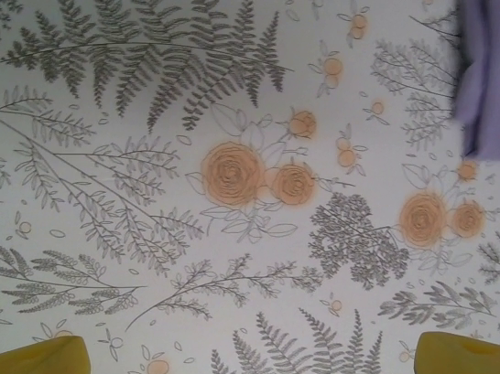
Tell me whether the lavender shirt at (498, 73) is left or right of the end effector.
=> Right
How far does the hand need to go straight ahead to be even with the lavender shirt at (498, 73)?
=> Approx. 204 millimeters
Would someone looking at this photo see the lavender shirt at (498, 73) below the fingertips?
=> No
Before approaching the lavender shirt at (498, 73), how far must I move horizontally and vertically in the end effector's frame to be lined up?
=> 178 millimeters to the right and 56 millimeters up
